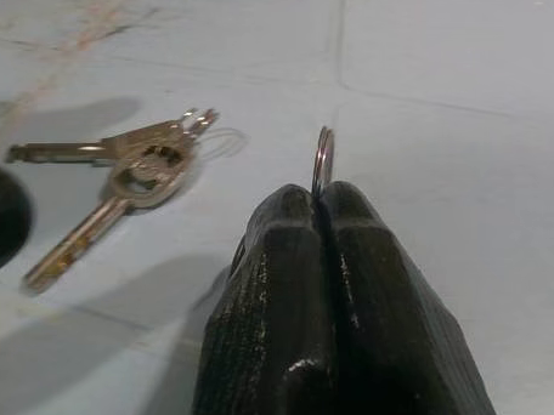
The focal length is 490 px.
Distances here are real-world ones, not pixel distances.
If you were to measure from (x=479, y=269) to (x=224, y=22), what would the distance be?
16.6cm

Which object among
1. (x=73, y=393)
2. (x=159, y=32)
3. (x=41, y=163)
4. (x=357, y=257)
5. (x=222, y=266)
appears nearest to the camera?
(x=357, y=257)

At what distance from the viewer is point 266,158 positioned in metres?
0.15

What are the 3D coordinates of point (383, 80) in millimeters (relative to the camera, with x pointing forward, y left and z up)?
(189, -41, 50)

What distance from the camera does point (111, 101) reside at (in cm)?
18.2

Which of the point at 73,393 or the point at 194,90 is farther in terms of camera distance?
the point at 194,90

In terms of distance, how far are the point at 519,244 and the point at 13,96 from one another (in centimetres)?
18.3

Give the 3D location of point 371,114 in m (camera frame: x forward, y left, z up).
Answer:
(0.170, -0.033, 0.033)

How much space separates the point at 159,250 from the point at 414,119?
9.6cm

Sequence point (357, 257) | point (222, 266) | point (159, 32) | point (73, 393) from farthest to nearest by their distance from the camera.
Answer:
point (159, 32), point (222, 266), point (73, 393), point (357, 257)

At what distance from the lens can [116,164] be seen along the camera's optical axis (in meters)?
0.15

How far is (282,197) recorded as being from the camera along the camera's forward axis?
9.3cm

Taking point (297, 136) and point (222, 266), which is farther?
point (297, 136)

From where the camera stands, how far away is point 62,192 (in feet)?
0.48

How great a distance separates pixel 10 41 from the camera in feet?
0.72

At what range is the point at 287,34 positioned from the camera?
0.22 meters

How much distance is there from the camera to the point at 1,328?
0.11m

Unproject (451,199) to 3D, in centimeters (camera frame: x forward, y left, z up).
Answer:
(13.9, -4.9, 0.2)

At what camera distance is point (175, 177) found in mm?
142

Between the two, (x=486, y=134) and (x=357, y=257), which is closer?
(x=357, y=257)

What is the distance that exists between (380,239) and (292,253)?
0.54 inches

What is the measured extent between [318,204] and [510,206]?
7.1cm
